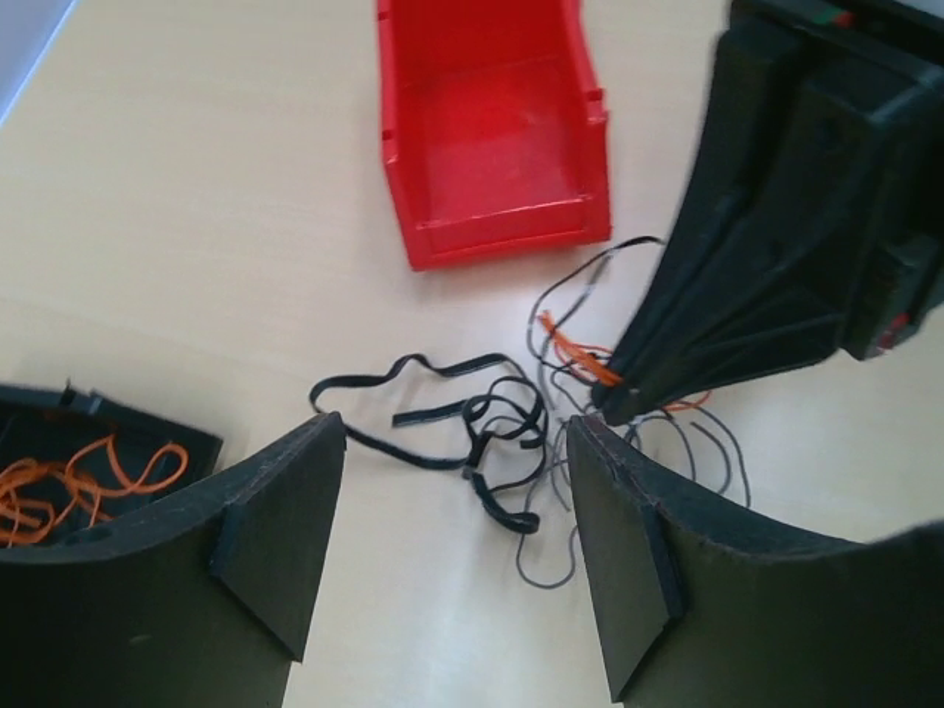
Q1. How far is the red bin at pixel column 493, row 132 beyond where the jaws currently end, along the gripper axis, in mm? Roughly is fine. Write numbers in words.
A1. Two hundred ninety-two millimetres.

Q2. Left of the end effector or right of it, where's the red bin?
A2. Right.

